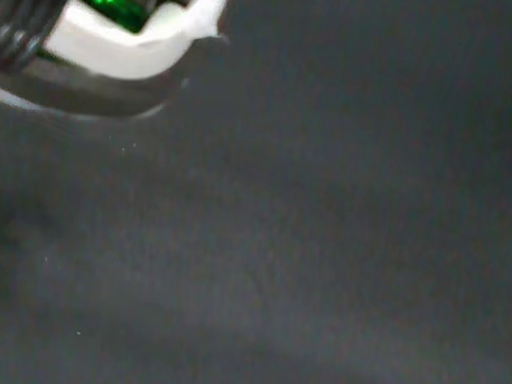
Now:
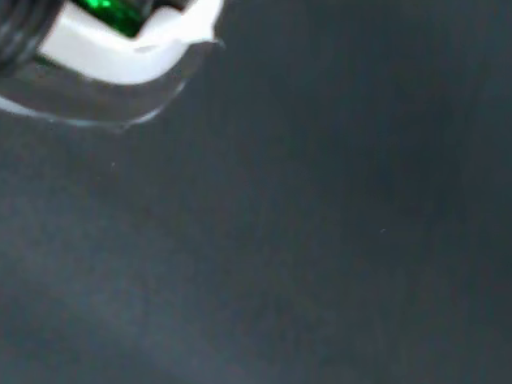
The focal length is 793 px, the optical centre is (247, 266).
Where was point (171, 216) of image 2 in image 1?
[265, 204]
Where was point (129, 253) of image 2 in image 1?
[232, 249]
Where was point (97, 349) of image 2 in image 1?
[224, 350]
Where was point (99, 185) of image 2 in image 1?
[185, 194]
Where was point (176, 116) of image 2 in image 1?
[244, 108]
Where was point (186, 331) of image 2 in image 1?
[311, 310]
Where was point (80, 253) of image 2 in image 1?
[183, 262]
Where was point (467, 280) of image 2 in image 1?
out of view
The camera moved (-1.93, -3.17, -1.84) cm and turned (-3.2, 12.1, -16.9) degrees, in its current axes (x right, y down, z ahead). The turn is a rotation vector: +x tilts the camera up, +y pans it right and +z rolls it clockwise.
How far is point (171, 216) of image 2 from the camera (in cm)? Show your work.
Match in image 1: (265, 204)
Lens distortion: small
With the camera's turn undone = (265, 204) rotated by (3.2, -12.1, 16.9) degrees = (122, 142)
Shift in y = 142 − 216 = -74 px
Pixels from centre = 142 − 266 = -124 px
Depth = (focal length × move down − pixels from centre × move ahead) ÷ shift = (793 × (-3.17) − (-124) × (-1.84)) ÷ (-74) = (-2513.81 − 228.16) ÷ (-74) = -2741.97 ÷ (-74) = 37.1 cm
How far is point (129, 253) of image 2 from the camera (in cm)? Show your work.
Match in image 1: (232, 249)
Lens distortion: small
With the camera's turn undone = (232, 249) rotated by (3.2, -12.1, 16.9) degrees = (76, 175)
Shift in y = 175 − 253 = -78 px
Pixels from centre = 175 − 266 = -91 px
Depth = (focal length × move down − pixels from centre × move ahead) ÷ shift = (793 × (-3.17) − (-91) × (-1.84)) ÷ (-78) = (-2513.81 − 167.44) ÷ (-78) = -2681.25 ÷ (-78) = 34.4 cm
